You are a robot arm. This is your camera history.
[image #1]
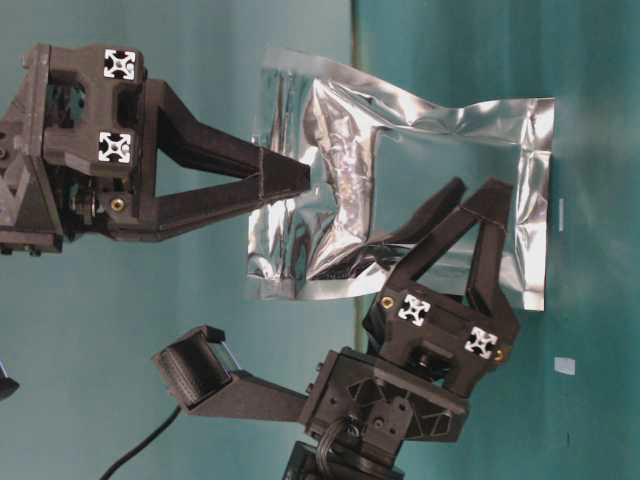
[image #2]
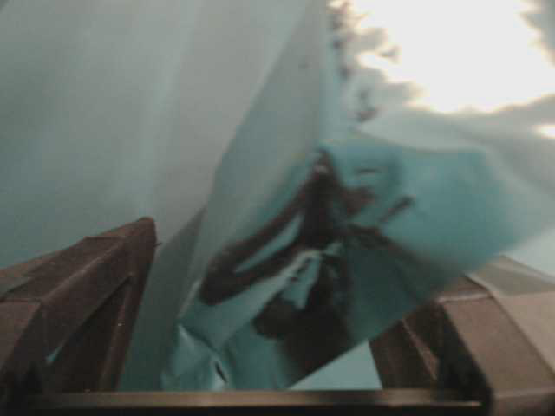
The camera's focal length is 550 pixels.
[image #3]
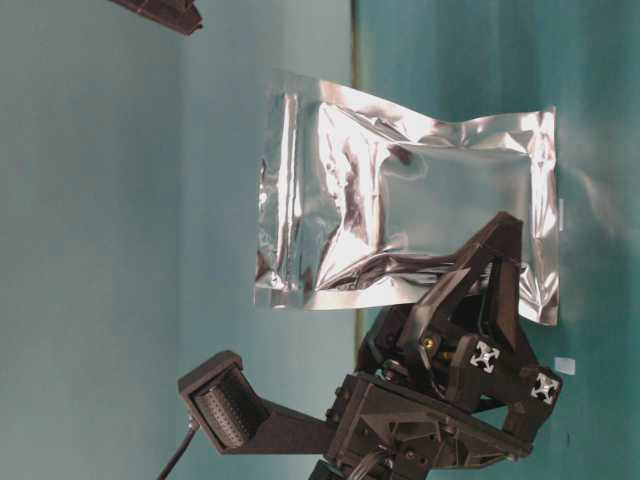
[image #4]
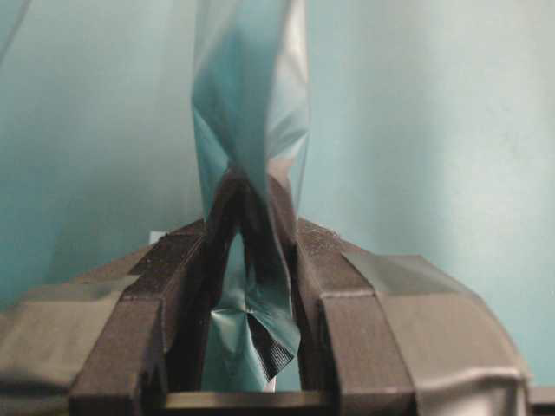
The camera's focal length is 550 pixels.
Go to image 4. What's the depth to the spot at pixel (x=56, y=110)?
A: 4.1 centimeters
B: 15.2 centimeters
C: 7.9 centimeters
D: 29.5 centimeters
B
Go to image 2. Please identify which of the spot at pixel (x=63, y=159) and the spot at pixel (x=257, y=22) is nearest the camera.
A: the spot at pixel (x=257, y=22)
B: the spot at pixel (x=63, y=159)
B
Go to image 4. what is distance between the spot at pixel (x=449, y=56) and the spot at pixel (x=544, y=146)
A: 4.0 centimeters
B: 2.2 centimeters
A
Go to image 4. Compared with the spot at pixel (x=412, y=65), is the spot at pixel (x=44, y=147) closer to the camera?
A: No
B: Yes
B
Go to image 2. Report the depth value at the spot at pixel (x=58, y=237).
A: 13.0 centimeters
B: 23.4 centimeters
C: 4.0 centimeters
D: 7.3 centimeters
A
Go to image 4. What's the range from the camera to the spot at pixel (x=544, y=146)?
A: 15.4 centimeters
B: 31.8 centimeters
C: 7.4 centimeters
A
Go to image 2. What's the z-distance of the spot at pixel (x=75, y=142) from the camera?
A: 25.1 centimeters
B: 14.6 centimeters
B
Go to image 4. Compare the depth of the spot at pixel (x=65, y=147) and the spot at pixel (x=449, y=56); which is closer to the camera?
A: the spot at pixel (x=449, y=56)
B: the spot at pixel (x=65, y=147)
B
